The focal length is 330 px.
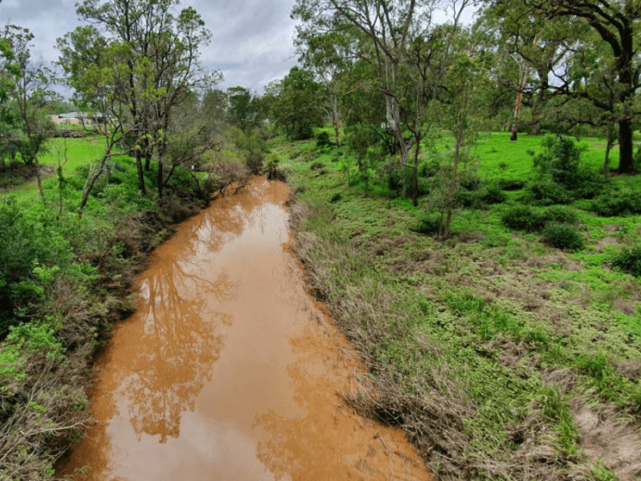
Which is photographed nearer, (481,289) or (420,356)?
(420,356)

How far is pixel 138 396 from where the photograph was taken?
6196 mm

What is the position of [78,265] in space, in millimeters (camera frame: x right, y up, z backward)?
(-6170, -643, -7240)

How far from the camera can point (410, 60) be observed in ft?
47.1

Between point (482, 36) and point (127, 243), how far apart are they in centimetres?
1461

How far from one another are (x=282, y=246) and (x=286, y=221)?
10.6 feet

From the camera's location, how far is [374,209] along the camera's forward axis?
15.0 metres

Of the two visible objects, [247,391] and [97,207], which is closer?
[247,391]

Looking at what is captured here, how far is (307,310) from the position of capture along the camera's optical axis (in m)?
9.37

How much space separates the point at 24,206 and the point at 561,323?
12632 millimetres

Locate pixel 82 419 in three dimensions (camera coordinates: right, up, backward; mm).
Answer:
(-4086, -3052, -5101)

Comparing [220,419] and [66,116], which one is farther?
[66,116]

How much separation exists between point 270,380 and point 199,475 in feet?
7.11

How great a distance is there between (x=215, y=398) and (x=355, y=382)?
278cm

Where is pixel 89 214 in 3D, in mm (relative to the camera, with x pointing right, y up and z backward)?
(-8548, 953, -10393)

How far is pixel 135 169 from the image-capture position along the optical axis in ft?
56.8

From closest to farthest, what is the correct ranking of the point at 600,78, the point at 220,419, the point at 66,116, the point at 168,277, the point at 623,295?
the point at 220,419 → the point at 623,295 → the point at 168,277 → the point at 600,78 → the point at 66,116

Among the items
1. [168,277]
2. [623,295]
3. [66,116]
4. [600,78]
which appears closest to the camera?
[623,295]

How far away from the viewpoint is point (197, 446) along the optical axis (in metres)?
5.49

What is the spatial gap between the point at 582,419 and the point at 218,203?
17483 millimetres

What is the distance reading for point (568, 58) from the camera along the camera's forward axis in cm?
1898

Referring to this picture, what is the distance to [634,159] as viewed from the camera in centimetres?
1556

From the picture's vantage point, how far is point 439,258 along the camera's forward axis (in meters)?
10.2
